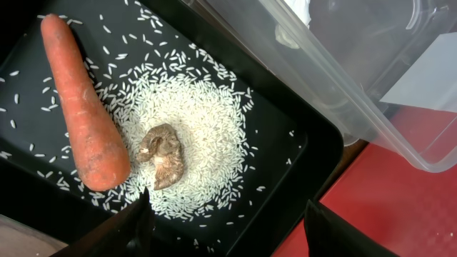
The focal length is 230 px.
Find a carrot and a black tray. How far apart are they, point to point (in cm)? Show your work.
Carrot: pixel (101, 153), depth ≈ 16.0 cm
Black tray: pixel (51, 210), depth ≈ 17.3 cm
Offset in the image plane ≈ 6.3 cm
Depth offset = 17.3 − 16.0 = 1.3 cm
Straight-line distance = √(offset in the image plane² + depth offset²) = √(6.3² + 1.3²) = 6.4 cm
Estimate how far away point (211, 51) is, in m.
0.19
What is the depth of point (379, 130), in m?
0.13
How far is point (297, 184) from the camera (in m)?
0.21
